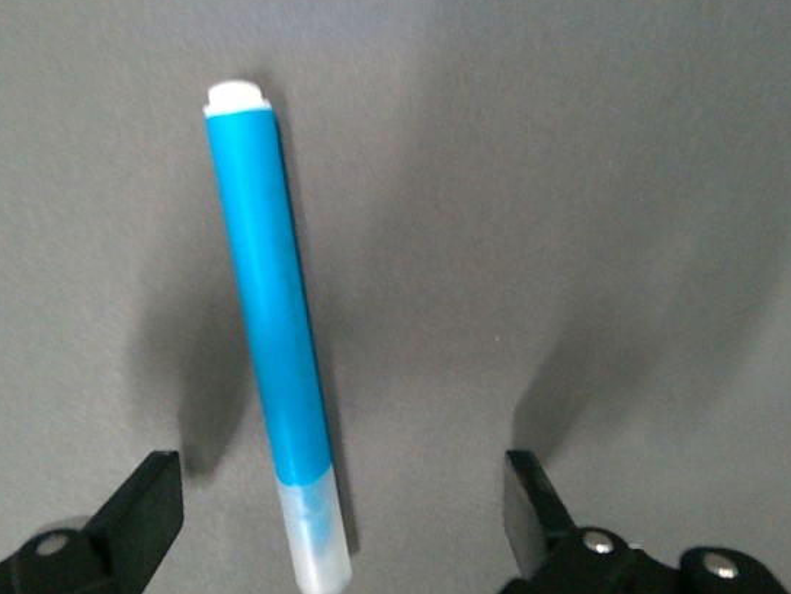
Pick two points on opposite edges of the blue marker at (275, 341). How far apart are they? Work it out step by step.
True span ≈ 1.5 cm
Opposite edges: (248, 347), (311, 335)
Span in pixels = sqrt((311 - 248)^2 + (347 - 335)^2) = 64 px
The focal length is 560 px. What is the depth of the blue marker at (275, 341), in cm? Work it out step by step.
Distance = focal length * true span / span in pixels = 560 * 1.5 / 64 = 13.1 cm
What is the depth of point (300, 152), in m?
0.136
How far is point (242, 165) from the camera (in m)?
0.124
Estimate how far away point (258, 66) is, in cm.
13.2
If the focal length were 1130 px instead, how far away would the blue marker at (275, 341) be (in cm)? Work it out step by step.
Distance = focal length * true span / span in pixels = 1130 * 1.5 / 64 = 26.5 cm
